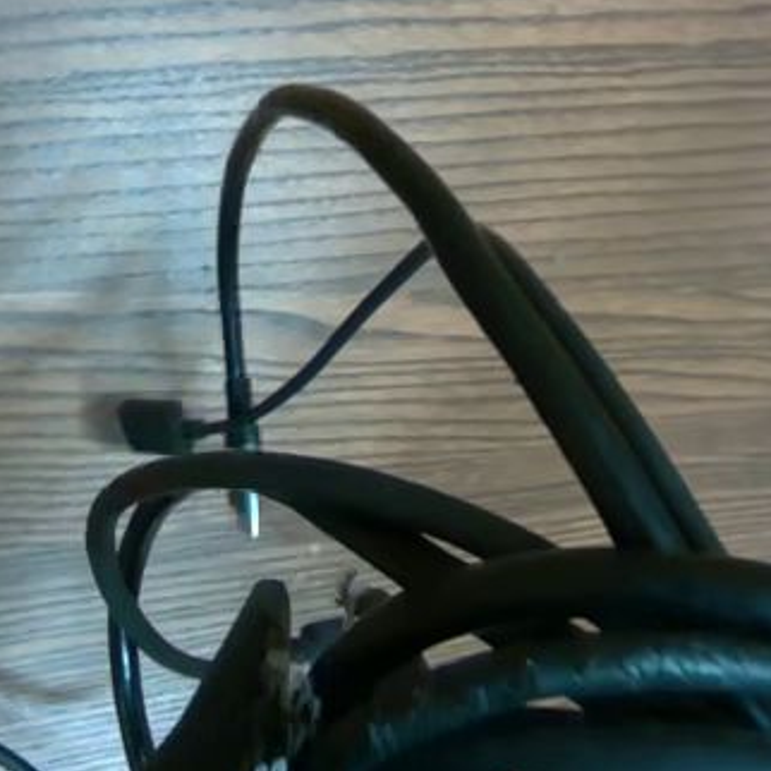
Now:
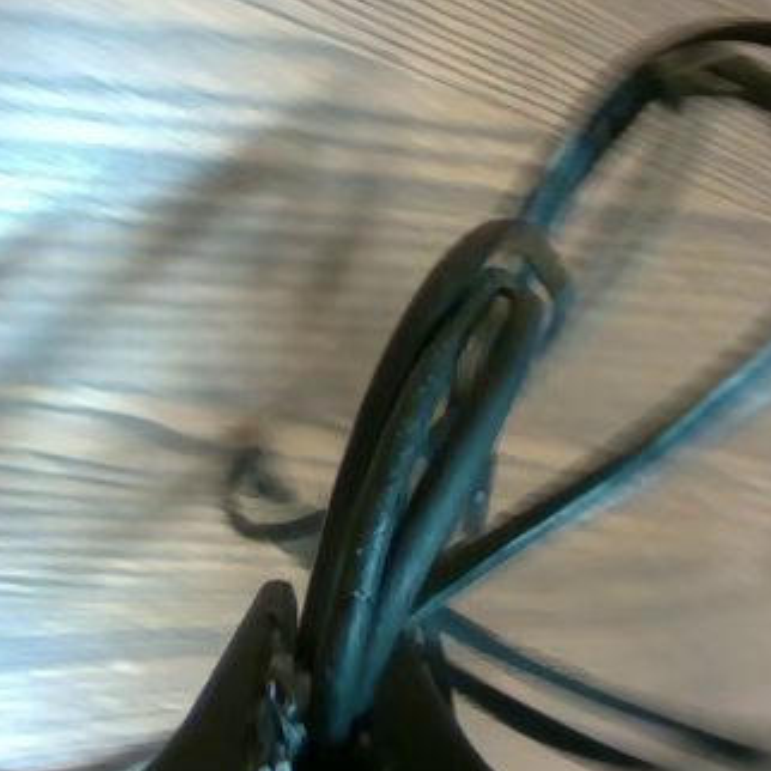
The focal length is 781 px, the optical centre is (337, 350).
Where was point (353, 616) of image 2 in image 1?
on the gripper
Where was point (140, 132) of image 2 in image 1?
[244, 43]
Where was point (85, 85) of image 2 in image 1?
[188, 6]
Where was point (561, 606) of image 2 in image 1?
[728, 463]
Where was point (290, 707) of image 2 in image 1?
on the gripper
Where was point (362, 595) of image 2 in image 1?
on the gripper
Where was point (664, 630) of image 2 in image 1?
out of view
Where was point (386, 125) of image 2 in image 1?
out of view
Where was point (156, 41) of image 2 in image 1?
out of view
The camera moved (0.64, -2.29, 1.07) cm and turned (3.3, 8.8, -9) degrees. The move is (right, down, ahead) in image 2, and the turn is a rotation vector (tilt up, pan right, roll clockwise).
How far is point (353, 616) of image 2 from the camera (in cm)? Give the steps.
In image 1: it moves with the camera, so can't triangulate
Estimated depth ≈ 7.9 cm
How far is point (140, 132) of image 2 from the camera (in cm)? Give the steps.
In image 1: (244, 43)
Lens distortion: small
With the camera's turn undone = (244, 43) rotated by (-3.3, -8.8, 9) degrees = (170, 67)
Shift in y = 67 - 132 = -65 px
Pixels from centre = 67 - 350 = -283 px
Depth = (focal length * move down - pixels from centre * move ahead) / shift = (781 * (-2.29) - (-283) * 1.07) / (-65) = (-1788.49 - (-302.81)) / (-65) = -1485.68 / (-65) = 22.9 cm
